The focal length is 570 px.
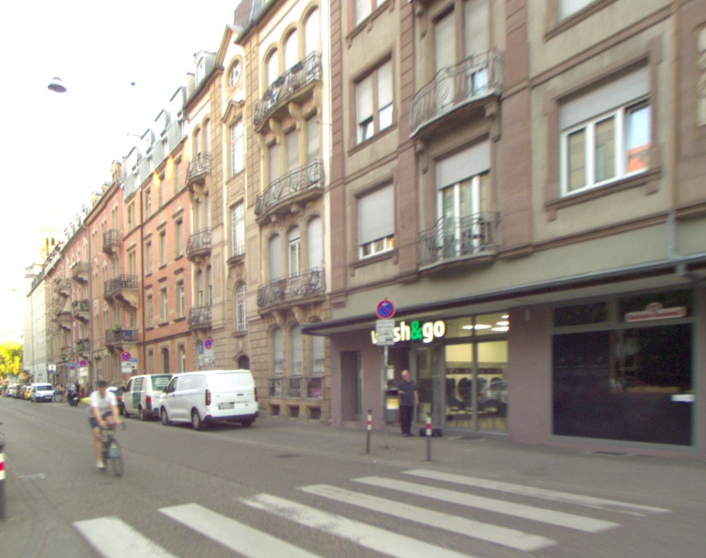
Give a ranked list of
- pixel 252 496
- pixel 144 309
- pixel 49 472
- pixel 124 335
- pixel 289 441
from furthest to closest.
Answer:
pixel 124 335
pixel 144 309
pixel 289 441
pixel 49 472
pixel 252 496

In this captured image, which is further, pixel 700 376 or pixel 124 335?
pixel 124 335

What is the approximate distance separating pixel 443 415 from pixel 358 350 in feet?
13.1

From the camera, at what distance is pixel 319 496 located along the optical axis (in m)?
7.86

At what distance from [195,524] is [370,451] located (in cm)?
626

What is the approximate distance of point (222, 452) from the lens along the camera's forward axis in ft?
42.3

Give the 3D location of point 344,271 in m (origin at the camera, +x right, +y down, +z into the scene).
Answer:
(-0.32, -0.16, 18.67)

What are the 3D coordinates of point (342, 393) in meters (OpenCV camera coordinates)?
(-0.37, 3.62, 17.84)

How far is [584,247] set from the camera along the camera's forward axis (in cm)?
1181

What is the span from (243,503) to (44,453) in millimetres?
9112

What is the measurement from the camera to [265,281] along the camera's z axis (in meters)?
22.9

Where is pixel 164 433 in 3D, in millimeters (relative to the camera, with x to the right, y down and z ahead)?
(-6199, 5012, 17801)

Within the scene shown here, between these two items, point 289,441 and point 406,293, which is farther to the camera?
point 406,293

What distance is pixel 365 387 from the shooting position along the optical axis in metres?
16.8

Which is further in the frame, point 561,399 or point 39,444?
point 39,444

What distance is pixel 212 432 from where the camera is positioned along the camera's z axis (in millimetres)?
18084

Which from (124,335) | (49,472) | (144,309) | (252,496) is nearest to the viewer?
(252,496)

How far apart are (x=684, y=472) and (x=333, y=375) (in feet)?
36.4

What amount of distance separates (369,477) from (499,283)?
6044 millimetres

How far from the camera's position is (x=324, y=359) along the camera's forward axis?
63.7 feet

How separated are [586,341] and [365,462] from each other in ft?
15.9

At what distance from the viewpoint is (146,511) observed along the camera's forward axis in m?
7.10

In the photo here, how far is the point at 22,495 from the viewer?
8517 millimetres
